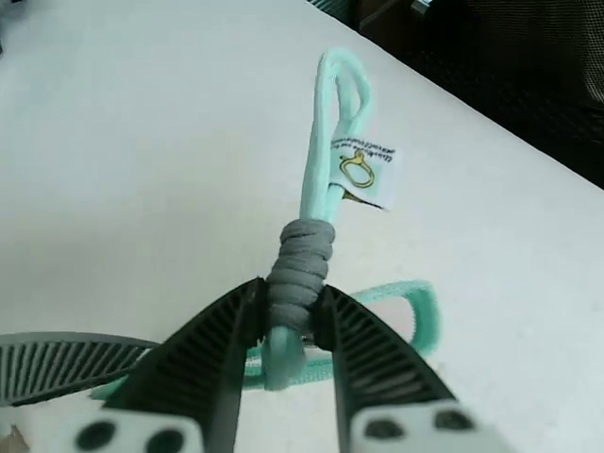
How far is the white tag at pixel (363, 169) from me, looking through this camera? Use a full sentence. The image puts the white tag at pixel (363, 169) at a depth of 5.9 inches.
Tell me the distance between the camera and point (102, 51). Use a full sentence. Point (102, 51) has a depth from the camera of 18.3 inches.
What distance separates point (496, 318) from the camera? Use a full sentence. Relative to the camera, point (496, 318) sits at a depth of 14.7 inches.
